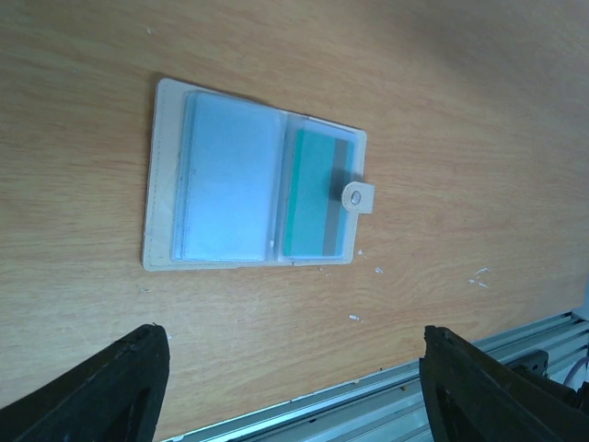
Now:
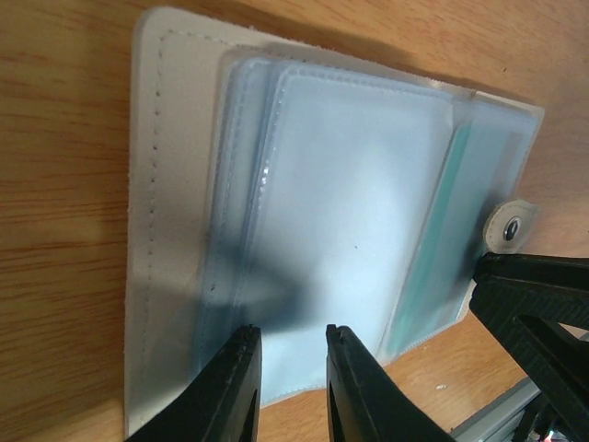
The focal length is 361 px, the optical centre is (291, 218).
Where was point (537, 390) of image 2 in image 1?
hidden
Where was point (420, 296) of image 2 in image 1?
[302, 224]
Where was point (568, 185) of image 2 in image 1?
[420, 179]
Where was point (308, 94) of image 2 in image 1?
[214, 111]
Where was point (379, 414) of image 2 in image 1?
on the gripper
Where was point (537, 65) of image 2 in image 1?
[354, 106]
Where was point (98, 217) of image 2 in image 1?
[138, 154]
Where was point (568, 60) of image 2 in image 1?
[378, 103]
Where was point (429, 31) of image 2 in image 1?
[276, 91]
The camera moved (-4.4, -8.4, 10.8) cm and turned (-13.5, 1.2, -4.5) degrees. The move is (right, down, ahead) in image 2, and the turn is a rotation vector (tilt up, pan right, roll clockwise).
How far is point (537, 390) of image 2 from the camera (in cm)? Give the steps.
Same point in image 1: hidden, so can't triangulate
Depth by eye: about 36.1 cm
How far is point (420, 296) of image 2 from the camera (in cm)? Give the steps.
Same point in image 1: (302, 224)
Lens distortion: small
With the camera's turn undone = (302, 224) rotated by (13.5, -1.2, 4.5) degrees = (297, 138)
Disparity in y = 138 - 296 = -158 px
Pixels from centre = 138 - 218 = -80 px
Depth = (focal length * move down - pixels from centre * move ahead) / disparity = (361 * (-8.4) - (-80) * 10.8) / (-158) = (-3032.4 - (-864)) / (-158) = -2168.4 / (-158) = 13.7 cm
